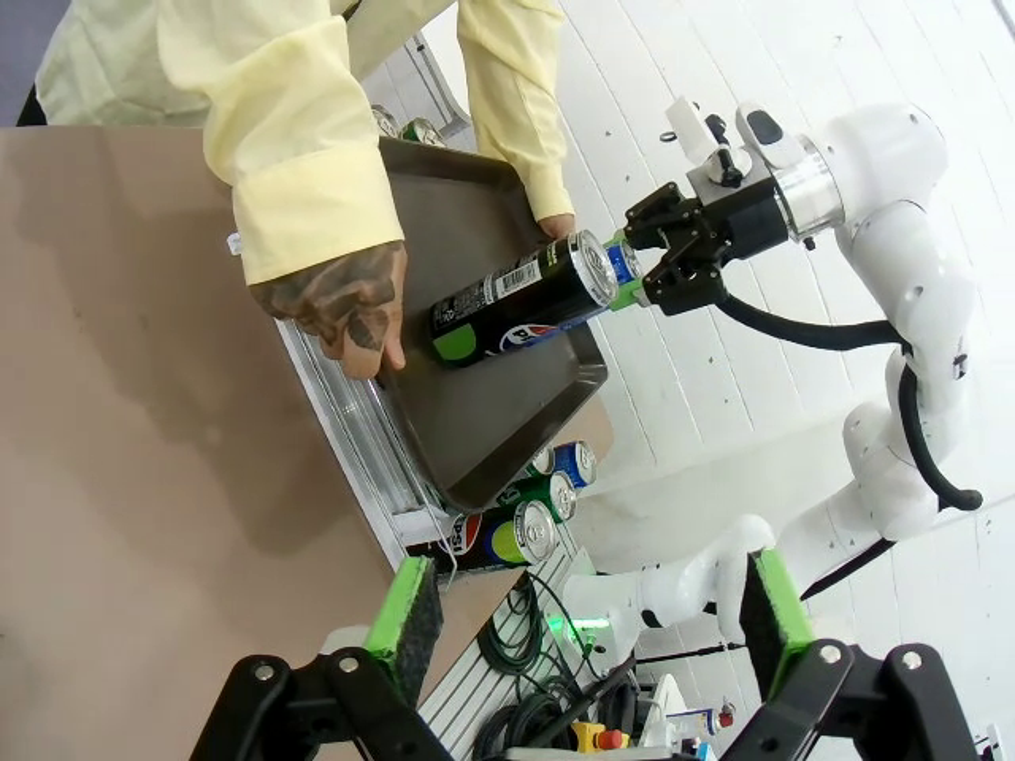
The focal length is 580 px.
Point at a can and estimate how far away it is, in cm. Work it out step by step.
Location: (519, 305)
Opposite edges: (435, 347), (608, 260)
Apparent size = sqrt((608 - 435)^2 + (347 - 260)^2) = 194 px
Actual size: about 15.3 cm
Distance = focal length * actual size / apparent size = 580 * 15.3 / 194 = 45.7 cm
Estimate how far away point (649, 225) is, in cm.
50.4
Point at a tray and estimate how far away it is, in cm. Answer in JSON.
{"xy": [478, 420], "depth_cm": 49.0}
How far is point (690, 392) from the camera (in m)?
1.939
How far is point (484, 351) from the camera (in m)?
0.455
